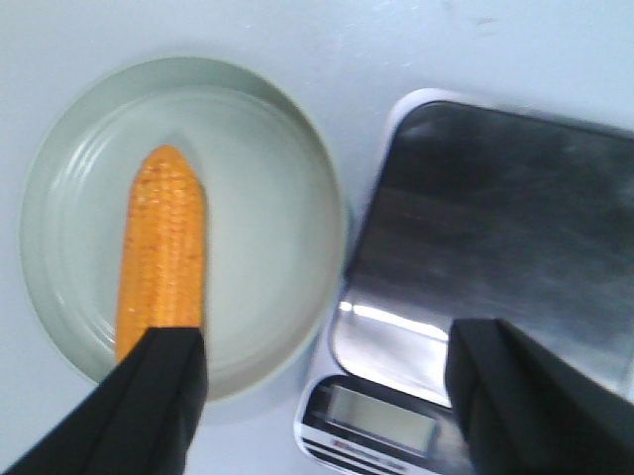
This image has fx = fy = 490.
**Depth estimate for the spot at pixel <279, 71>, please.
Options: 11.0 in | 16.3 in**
11.0 in

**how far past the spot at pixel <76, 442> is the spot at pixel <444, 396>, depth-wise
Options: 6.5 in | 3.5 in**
6.5 in

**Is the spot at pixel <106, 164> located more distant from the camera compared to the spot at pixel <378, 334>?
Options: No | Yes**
Yes

